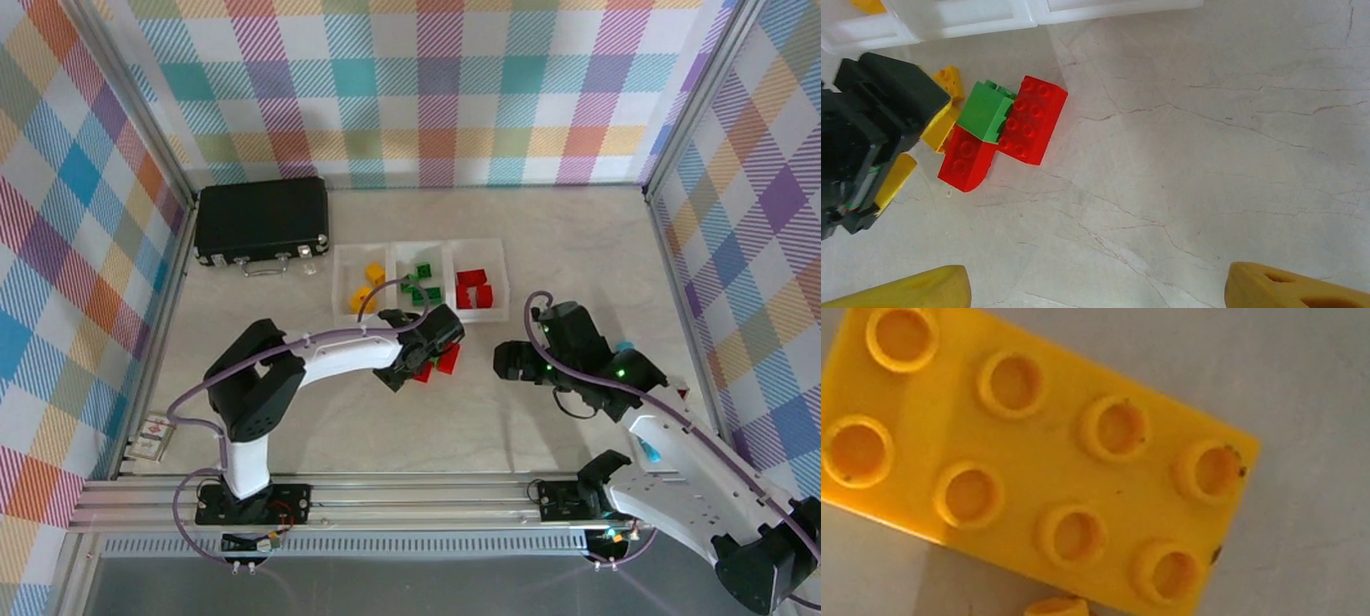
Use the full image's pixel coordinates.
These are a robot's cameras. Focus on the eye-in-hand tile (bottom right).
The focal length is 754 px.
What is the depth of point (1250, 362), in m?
0.121
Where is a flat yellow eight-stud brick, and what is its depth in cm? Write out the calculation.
Pixel: (1026, 469)
Opposite edges: (823, 371), (1224, 535)
Size in pixels = √((1224 - 823)² + (535 - 371)²) = 433 px
True size ≈ 6.2 cm
Distance = focal length × true size / size in pixels = 754 × 6.2 / 433 = 10.8 cm
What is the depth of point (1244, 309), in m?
0.120
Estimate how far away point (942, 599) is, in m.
0.115
